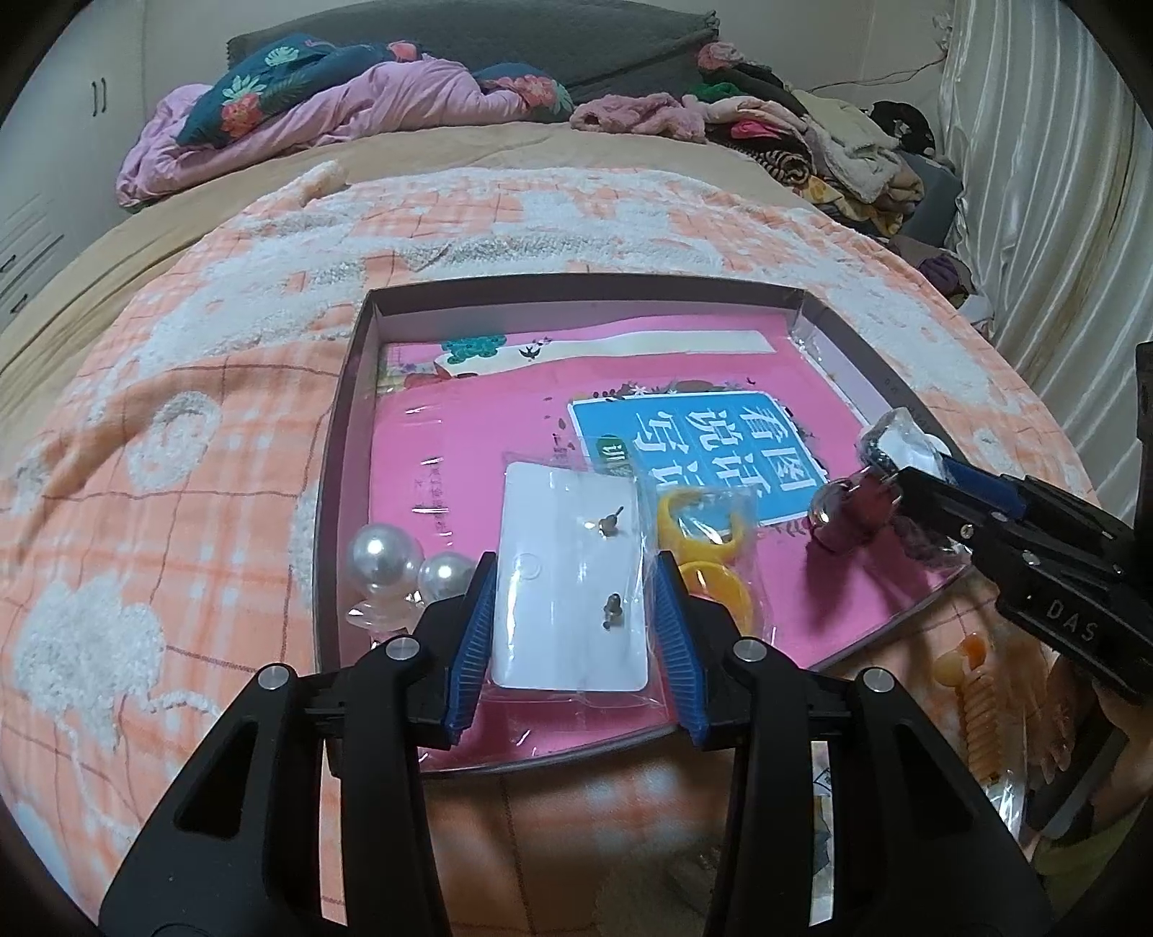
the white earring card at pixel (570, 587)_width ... 3.9cm
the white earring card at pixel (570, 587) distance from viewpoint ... 11.2cm
